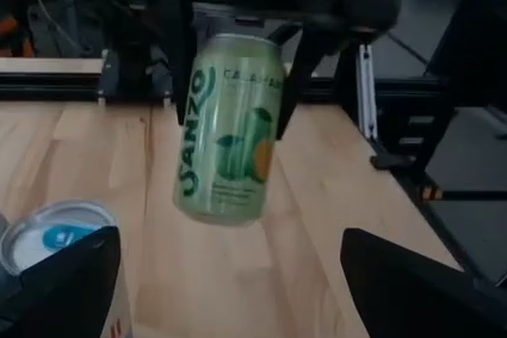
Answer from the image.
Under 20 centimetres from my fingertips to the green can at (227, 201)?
yes
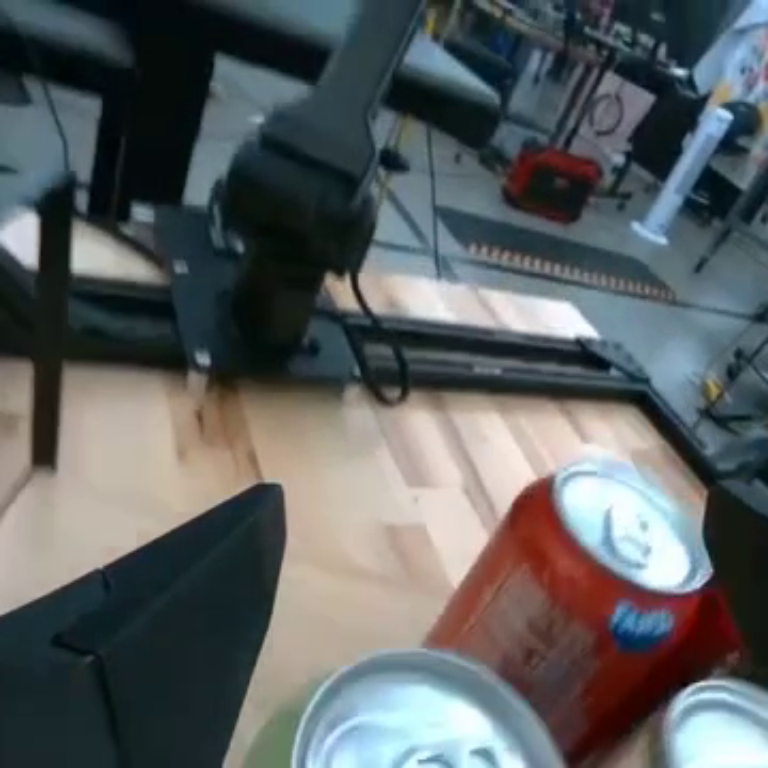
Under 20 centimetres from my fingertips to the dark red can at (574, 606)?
yes
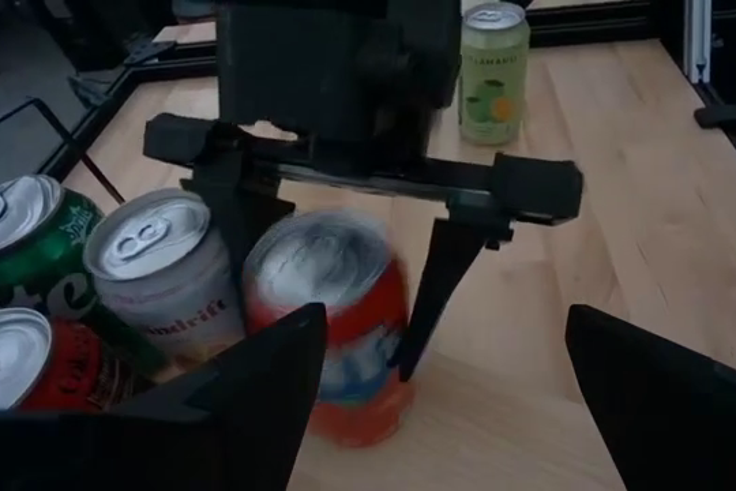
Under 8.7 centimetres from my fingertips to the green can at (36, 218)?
no
